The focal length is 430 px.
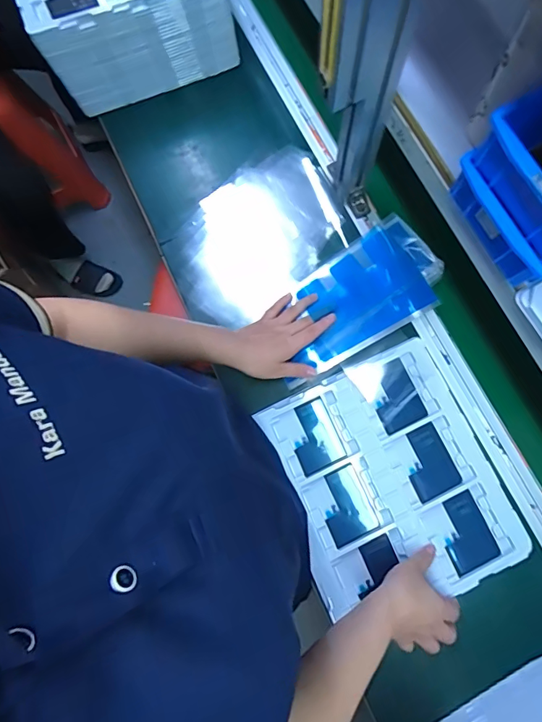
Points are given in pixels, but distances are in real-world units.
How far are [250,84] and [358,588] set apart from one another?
31.99 inches

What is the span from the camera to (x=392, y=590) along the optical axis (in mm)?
524

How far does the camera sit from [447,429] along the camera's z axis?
613 mm

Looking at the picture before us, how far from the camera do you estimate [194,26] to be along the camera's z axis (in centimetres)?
60.7

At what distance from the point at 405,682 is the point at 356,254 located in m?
0.583

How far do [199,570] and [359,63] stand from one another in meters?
0.428

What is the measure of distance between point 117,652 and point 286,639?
0.424ft

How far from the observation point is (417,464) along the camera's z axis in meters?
0.615

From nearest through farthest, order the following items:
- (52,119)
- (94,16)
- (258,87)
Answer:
(94,16)
(258,87)
(52,119)

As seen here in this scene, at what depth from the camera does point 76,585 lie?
0.684 feet

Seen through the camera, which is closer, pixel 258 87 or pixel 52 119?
pixel 258 87

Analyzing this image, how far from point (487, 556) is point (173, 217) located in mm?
661

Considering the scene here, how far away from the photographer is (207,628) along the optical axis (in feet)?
0.810

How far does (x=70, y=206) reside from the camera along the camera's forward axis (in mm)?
1336

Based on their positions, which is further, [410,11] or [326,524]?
[326,524]

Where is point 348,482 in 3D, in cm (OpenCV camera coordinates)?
(11.1, 16.1, 62.0)

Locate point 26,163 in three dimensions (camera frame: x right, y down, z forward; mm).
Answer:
(-632, -521, 1116)

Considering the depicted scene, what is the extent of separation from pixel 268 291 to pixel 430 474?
13.65 inches

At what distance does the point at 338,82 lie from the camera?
38.1 cm

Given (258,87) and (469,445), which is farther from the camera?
(258,87)

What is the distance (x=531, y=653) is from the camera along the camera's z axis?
1.950 ft

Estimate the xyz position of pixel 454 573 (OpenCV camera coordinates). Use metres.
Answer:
(0.245, 0.273, 0.597)

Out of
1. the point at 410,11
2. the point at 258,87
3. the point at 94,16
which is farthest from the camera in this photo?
the point at 258,87
